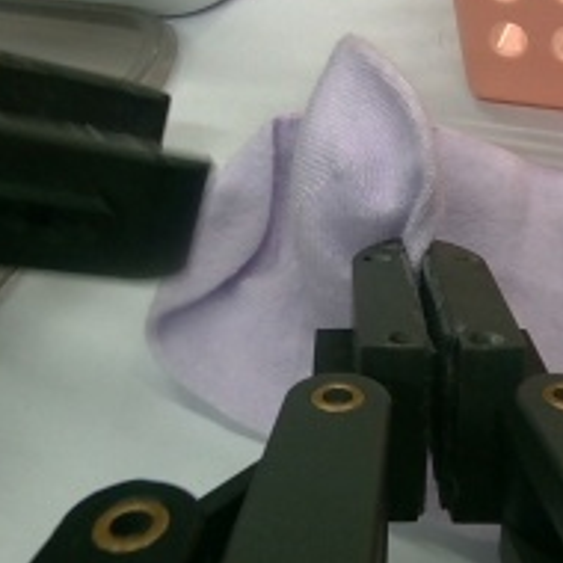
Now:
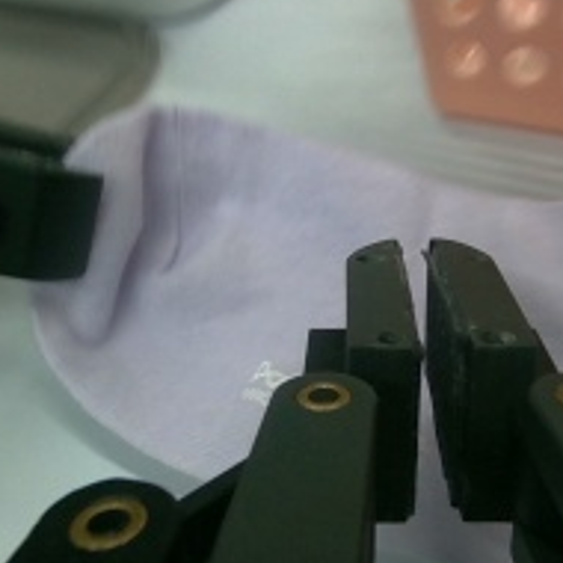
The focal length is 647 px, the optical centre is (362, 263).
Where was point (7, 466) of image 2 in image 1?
[61, 471]
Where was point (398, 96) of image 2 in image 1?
[429, 82]
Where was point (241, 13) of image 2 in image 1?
[256, 6]
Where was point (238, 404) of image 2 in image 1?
hidden
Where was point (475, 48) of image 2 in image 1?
[516, 30]
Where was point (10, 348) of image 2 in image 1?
[51, 351]
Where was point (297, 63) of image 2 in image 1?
[321, 54]
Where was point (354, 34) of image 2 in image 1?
[376, 22]
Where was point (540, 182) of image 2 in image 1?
out of view
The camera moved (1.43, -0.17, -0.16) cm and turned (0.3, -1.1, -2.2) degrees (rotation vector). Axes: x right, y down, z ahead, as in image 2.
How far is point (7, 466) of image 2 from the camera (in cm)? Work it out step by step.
In image 1: (61, 471)
Lens distortion: small
Corrected for the turn = (61, 471) rotated by (-0.3, 1.1, 2.2) degrees = (68, 461)
Shift in x = 68 - 7 = 61 px
Pixels from centre = 68 - 362 = -294 px
Depth = (focal length × move right - pixels from centre × move ahead) / shift = (647 × 1.43 - (-294) × (-0.16)) / 61 = (925.21 - 47.04) / 61 = 878.17 / 61 = 14.4 cm
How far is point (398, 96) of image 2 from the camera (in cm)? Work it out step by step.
In image 1: (429, 82)
Lens distortion: small
Corrected for the turn = (429, 82) rotated by (-0.3, 1.1, 2.2) degrees = (448, 88)
Shift in x = 448 - 398 = 50 px
Pixels from centre = 448 - 362 = 86 px
Depth = (focal length × move right - pixels from centre × move ahead) / shift = (647 × 1.43 - 86 × (-0.16)) / 50 = (925.21 - (-13.76)) / 50 = 938.97 / 50 = 18.8 cm
